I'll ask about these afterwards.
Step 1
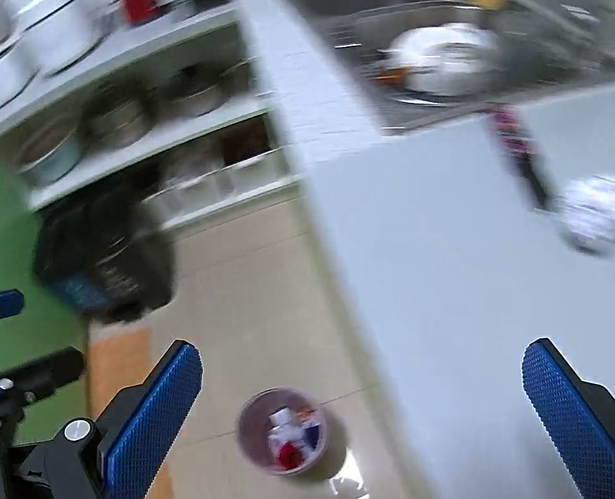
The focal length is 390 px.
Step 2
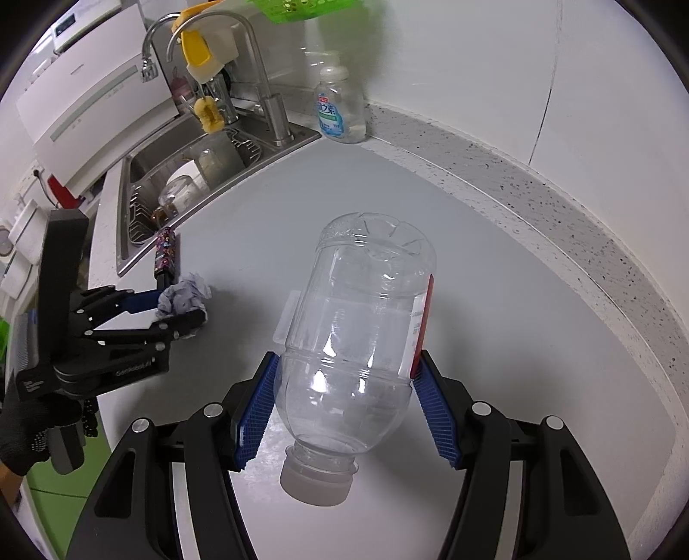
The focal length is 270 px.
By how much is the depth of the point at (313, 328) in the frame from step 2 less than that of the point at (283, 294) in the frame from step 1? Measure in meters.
1.157
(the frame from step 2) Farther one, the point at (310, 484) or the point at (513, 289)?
point at (513, 289)
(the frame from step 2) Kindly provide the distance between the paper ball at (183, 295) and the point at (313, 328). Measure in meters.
0.168
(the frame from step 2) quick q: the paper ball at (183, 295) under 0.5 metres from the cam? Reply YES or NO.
YES
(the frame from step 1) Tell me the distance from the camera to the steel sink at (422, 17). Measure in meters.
0.588
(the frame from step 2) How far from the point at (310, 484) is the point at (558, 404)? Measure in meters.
0.206
